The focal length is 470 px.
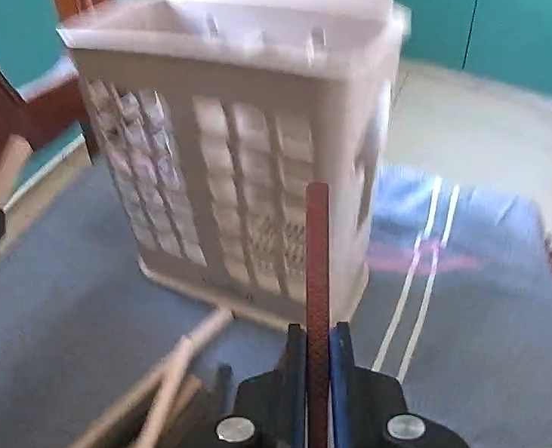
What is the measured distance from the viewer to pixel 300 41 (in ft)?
0.70

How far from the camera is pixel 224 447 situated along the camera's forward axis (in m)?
0.07

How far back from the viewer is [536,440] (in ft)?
0.57

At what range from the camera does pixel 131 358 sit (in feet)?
0.77

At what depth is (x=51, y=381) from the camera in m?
0.22

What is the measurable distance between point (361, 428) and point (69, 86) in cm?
29.2

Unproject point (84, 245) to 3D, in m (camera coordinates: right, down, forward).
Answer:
(-0.122, 0.014, 0.279)

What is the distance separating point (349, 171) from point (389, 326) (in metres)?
0.11

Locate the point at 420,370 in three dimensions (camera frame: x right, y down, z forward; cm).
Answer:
(7.2, 7.4, 21.8)

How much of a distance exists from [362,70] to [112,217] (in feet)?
0.69

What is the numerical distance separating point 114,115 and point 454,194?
0.21 metres

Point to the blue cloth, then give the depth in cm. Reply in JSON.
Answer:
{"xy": [479, 320], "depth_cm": 22.7}

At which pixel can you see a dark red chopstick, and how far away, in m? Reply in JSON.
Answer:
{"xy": [318, 260], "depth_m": 0.120}

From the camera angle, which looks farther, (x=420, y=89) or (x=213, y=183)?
(x=420, y=89)

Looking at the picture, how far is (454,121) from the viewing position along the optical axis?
4.081ft

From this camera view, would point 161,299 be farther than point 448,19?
No

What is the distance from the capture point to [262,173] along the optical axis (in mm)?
187

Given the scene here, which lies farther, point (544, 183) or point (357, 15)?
point (544, 183)

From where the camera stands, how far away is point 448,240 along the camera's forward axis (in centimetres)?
27.8
